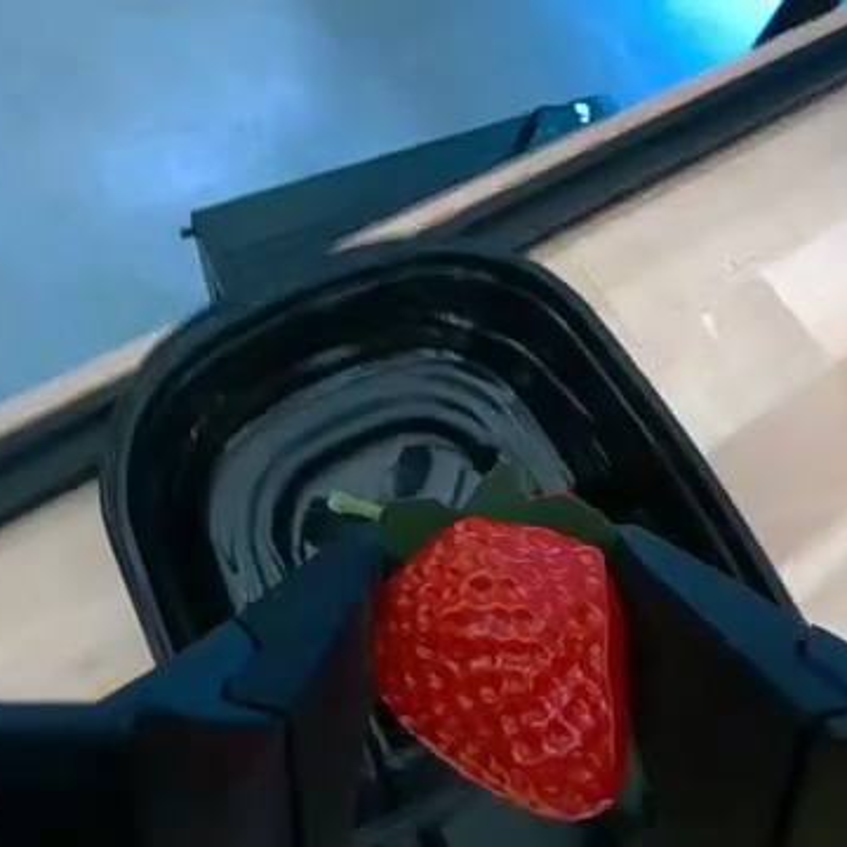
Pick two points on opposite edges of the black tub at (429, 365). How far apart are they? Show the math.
Actual span ≈ 15.4 cm
Edge pixels: (107, 468), (672, 416)
Apparent span = √((672 − 107)² + (468 − 416)²) = 567 px
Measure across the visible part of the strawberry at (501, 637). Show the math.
Actual span ≈ 3.2 cm
Edge pixels: (501, 523), (501, 796)
Apparent span = 796 − 523 = 273 px
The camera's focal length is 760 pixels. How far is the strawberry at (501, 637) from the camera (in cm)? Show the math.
Distance = focal length × actual span ÷ apparent span = 760 × 3.2 ÷ 273 = 8.9 cm
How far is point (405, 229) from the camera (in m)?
0.266
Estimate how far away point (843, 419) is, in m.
0.286
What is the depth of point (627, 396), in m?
0.225
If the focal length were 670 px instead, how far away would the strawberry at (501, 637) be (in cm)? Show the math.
Distance = focal length × actual span ÷ apparent span = 670 × 3.2 ÷ 273 = 7.9 cm
